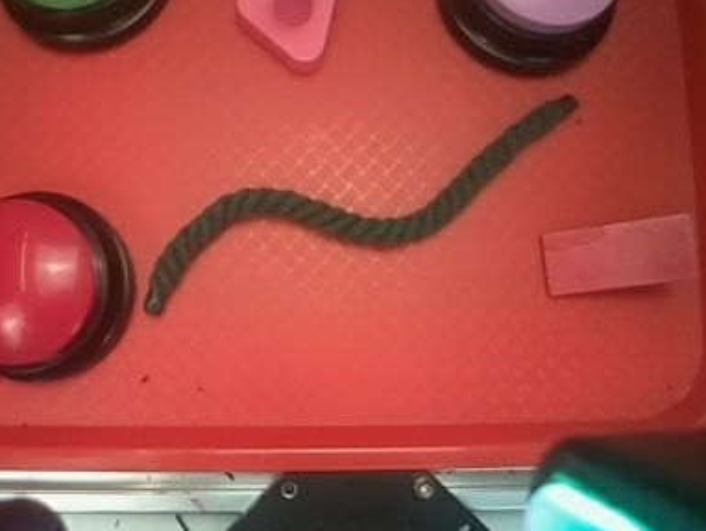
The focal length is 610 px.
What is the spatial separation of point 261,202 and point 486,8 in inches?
5.38

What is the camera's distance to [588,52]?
0.312 meters

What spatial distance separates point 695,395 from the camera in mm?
296

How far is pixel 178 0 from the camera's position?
0.298 metres

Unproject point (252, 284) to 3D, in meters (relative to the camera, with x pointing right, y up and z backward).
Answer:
(-0.047, -0.008, -0.284)

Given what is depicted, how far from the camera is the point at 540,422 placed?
11.40 inches

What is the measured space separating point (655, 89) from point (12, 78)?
318mm

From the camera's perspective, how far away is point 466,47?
0.306m

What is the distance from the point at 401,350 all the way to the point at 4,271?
0.576 ft

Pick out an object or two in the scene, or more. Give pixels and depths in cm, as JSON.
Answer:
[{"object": "red domed button", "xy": [26, 282], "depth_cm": 23.4}, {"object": "red flat wedge", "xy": [620, 254], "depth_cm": 29.3}, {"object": "pink bolt", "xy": [289, 2], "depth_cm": 27.5}, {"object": "large red plastic tray", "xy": [318, 402], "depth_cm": 28.0}]

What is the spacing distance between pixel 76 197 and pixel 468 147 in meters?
0.189

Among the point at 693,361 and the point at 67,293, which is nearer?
the point at 67,293

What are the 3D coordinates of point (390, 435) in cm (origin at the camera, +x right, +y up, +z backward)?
(1.8, -7.7, -27.6)

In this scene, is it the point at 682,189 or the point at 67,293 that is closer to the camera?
the point at 67,293

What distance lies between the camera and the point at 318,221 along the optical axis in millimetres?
287

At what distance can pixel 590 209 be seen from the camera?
1.005 ft

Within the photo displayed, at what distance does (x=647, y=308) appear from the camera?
30.3 centimetres
